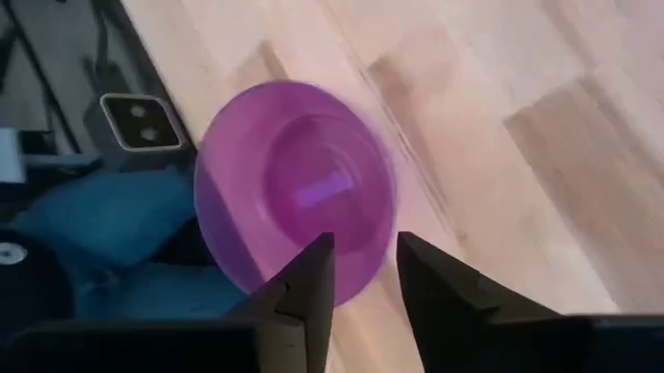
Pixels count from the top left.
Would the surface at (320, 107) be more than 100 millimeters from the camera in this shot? Yes
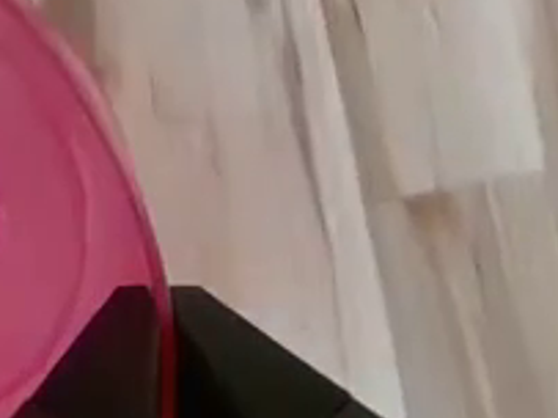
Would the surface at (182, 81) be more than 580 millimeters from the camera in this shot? No
